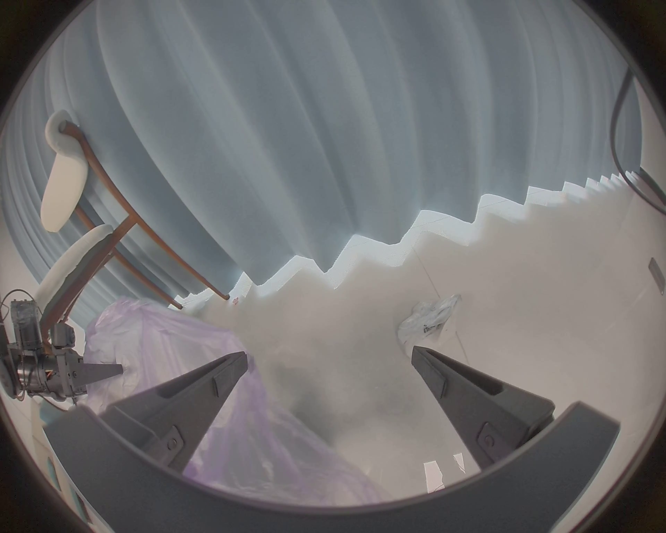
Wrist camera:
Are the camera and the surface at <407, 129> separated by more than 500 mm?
no
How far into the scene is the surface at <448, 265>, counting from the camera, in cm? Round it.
roughly 35 cm
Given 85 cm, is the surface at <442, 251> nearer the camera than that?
yes
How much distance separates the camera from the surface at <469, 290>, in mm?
roughly 292 mm
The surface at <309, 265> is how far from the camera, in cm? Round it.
roughly 52 cm
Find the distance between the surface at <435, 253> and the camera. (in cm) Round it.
roughly 38 cm
